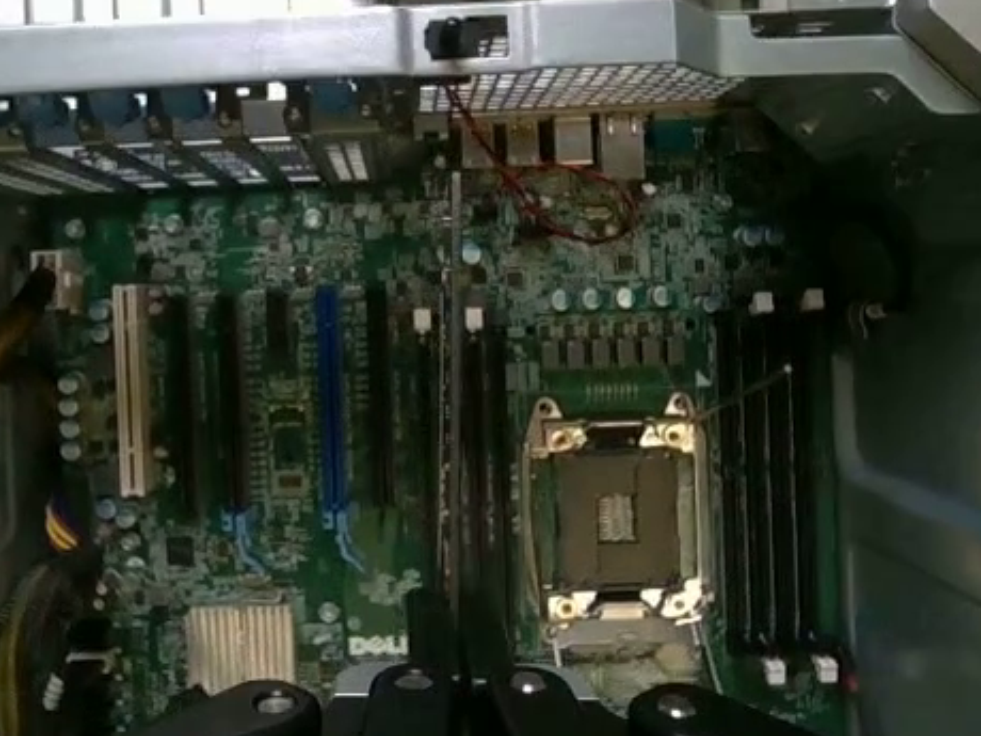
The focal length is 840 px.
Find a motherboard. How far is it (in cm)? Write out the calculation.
Location: (564, 374)
Edge pixels: (62, 461), (825, 421)
Apparent span = √((825 − 62)² + (461 − 421)²) = 764 px
Physical span ≈ 31.7 cm
Distance from the camera = focal length × physical span / apparent span = 840 × 31.7 / 764 = 34.9 cm
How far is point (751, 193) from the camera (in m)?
0.349
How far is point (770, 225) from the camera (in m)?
0.348
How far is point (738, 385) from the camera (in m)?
0.347
